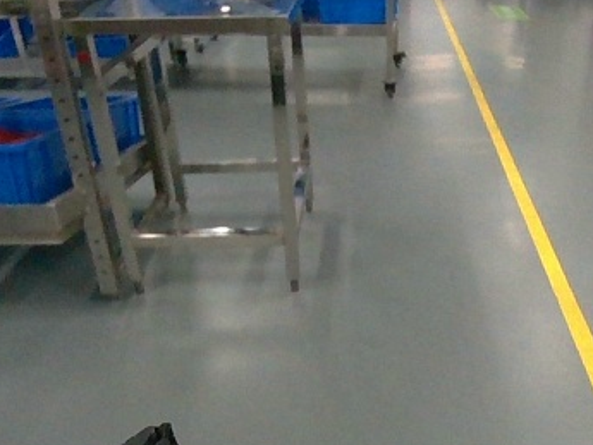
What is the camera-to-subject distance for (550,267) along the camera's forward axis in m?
2.101

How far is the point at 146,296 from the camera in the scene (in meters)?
2.107

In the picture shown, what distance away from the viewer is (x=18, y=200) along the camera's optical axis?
184.9 cm

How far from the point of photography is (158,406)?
1634 millimetres

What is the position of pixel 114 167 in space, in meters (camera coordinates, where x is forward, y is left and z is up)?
(1.953, 0.483, 0.142)

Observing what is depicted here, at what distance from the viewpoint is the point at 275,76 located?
5.819 ft

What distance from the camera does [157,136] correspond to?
250.4 centimetres

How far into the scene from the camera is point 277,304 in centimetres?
200.2

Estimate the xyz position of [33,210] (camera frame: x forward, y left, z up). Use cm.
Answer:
(182.7, 65.0, 2.4)

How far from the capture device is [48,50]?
175.9 cm

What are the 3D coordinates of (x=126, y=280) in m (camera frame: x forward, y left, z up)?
(2.173, 0.512, -0.184)

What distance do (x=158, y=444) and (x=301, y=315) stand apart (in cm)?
186.5

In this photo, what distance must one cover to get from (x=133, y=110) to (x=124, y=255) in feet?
2.444

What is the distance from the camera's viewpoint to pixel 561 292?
6.415 feet
